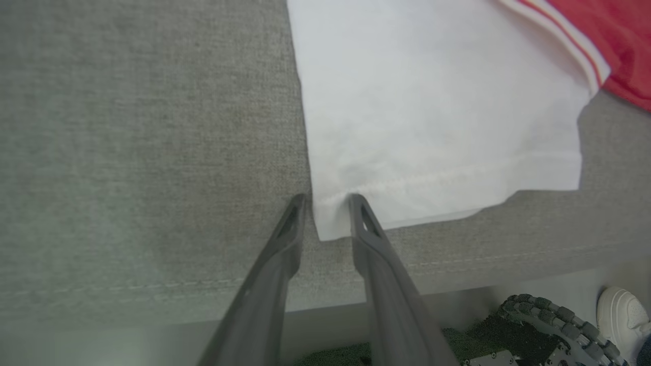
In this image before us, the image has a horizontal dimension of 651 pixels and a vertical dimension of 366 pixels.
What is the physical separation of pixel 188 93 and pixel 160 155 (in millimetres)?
22

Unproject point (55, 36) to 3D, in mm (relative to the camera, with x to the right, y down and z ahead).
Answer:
(-80, -41, 69)

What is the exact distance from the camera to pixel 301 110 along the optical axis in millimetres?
87

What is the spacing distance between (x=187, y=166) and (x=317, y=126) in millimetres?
45

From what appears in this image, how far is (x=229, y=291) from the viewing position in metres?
0.10

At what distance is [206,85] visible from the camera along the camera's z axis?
7.8cm

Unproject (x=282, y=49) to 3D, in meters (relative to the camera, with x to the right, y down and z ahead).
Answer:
(-0.014, -0.042, 0.082)

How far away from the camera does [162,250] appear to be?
85 millimetres

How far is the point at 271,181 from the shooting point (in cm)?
8.9

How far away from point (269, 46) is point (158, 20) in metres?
0.03

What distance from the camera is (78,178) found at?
7.4 centimetres

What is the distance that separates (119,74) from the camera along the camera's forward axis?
0.07 meters

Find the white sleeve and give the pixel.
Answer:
(437, 101)

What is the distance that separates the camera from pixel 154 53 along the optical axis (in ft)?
0.24
